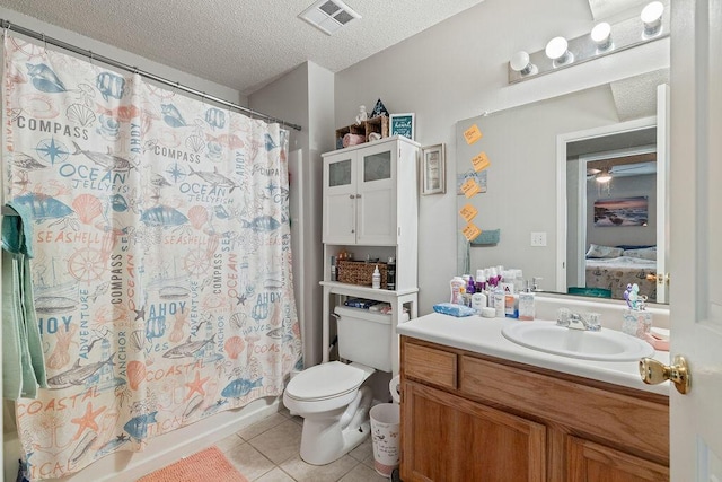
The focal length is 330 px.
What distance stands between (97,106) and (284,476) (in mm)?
2038

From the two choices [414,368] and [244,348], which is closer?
[414,368]

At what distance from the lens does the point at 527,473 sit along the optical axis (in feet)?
3.67

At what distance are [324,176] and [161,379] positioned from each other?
1.56 m

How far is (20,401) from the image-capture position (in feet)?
4.38

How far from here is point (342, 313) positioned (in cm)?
220

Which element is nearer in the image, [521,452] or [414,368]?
[521,452]

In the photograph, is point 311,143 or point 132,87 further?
point 311,143

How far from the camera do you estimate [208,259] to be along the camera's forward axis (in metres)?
1.94

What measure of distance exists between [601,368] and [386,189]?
135cm

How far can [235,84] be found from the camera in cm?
273

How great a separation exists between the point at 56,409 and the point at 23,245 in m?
0.75

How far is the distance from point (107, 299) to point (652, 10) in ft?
8.78

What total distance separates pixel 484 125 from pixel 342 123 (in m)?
1.13

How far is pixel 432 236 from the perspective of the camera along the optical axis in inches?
79.4

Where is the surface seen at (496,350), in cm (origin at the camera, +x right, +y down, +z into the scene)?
(49, 39, 117)

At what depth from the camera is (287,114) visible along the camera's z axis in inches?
100

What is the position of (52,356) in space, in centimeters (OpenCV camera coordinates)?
(-134, 50, 142)

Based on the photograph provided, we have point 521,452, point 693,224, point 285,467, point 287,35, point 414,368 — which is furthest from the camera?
point 287,35

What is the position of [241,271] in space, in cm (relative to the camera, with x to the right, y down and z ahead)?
(-76, 19, 209)

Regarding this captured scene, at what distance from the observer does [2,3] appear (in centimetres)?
176

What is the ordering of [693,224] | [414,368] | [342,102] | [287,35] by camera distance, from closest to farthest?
[693,224]
[414,368]
[287,35]
[342,102]

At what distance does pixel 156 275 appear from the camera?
175 centimetres
